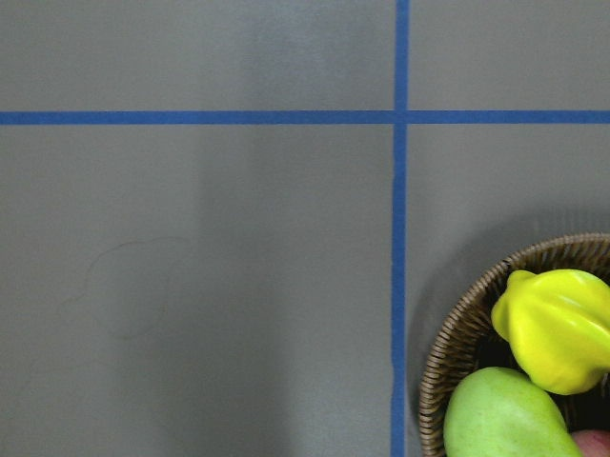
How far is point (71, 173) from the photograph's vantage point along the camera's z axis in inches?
12.63

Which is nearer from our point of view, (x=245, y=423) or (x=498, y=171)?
(x=245, y=423)

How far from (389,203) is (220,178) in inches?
5.03

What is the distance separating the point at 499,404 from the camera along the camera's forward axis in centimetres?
25.3

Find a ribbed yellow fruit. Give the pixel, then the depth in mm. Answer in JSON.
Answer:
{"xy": [558, 328], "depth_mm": 252}

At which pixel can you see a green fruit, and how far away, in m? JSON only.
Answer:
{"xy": [500, 419], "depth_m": 0.248}

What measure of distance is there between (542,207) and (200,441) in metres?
0.310

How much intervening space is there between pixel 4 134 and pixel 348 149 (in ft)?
0.830

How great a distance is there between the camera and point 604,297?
10.11 inches

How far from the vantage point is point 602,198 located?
342 mm

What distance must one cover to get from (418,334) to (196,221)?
18.5cm

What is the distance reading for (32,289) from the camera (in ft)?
1.030

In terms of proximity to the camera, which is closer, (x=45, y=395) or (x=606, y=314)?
(x=606, y=314)

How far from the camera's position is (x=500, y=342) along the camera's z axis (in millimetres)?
298

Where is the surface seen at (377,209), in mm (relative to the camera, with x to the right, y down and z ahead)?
(55, -13, 332)

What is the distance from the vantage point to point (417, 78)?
339 millimetres

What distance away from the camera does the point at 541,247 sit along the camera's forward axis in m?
0.296

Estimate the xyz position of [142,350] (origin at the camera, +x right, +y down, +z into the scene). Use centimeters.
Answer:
(-11.7, 8.9, 31.6)
